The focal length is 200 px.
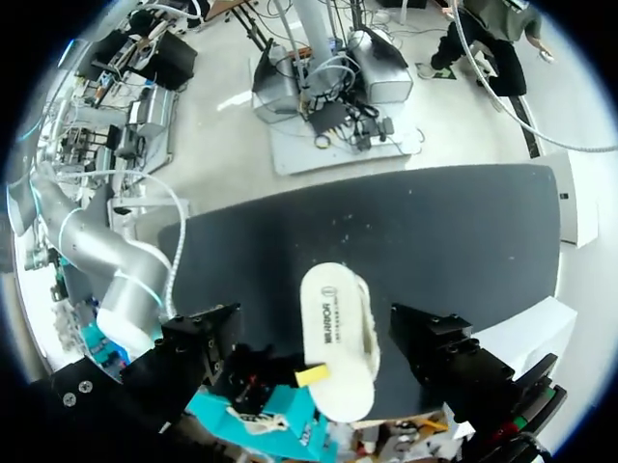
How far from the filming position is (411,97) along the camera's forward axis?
0.899m

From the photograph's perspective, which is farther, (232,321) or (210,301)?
(210,301)

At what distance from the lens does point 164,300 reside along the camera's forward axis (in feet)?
0.851

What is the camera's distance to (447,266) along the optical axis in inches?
13.48

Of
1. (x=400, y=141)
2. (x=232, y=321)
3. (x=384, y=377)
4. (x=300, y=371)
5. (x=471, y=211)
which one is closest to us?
(x=232, y=321)

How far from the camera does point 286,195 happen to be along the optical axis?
38.8cm

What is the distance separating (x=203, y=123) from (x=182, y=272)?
1323 mm

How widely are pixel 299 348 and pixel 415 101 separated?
1.321 meters

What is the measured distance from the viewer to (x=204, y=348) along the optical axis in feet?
0.217

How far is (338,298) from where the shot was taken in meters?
0.213

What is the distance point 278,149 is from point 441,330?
1.140 metres

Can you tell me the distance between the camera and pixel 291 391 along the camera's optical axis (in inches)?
14.12

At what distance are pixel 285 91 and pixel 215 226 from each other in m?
0.753

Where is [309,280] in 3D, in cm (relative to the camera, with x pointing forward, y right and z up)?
(21.7, -0.9, -4.4)

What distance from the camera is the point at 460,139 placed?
87.2cm

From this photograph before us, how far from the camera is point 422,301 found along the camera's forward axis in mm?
361

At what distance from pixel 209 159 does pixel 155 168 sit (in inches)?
26.26

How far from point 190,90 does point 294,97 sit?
130.8cm

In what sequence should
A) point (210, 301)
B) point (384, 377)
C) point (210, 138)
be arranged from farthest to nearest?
point (210, 138), point (210, 301), point (384, 377)

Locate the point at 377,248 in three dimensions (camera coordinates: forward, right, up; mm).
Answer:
(367, 109, -17)

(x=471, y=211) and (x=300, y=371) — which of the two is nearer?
(x=300, y=371)

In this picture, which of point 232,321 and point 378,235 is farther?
point 378,235

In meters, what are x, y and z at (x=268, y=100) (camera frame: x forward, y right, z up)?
(0.784, -0.233, 0.656)
